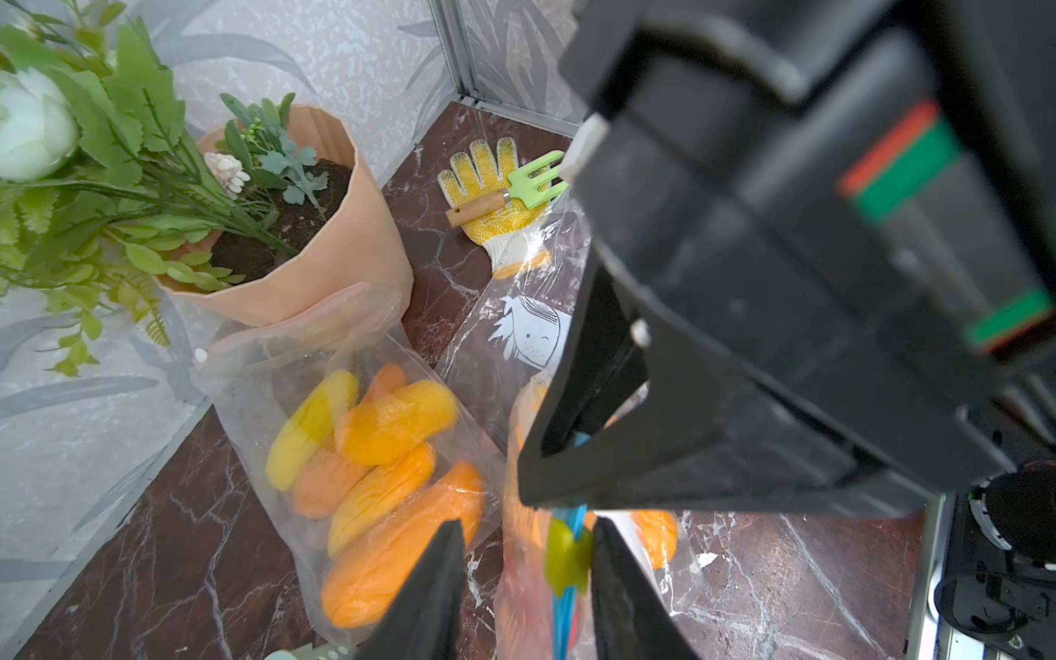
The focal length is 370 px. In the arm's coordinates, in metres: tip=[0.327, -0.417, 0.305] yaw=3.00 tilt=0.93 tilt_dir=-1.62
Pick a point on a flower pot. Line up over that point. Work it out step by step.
Flower pot: pixel (353, 251)
Spot straight below the gripper: (565, 528)
Gap right in the image ≈ -0.172 m
Gap up in the image ≈ 0.207 m
Image right, in the arm's axes = (cos(yaw), sin(yaw)) = (cos(3.00), sin(3.00)) = (-0.990, 0.141)
Image up, in the arm's axes = (-sin(yaw), cos(yaw)) = (-0.141, -0.990)
Move = gap right * image right + gap up * image up = -0.172 * (-0.990, 0.141) + 0.207 * (-0.141, -0.990) = (0.141, -0.229) m
New position = tip + move = (0.327, -0.417) + (0.141, -0.229) = (0.468, -0.646) m
Distance to move = sqrt(0.141^2 + (-0.229)^2) = 0.269 m
Lined up before the move (within 0.02 m)? 0.269 >= 0.02, so no
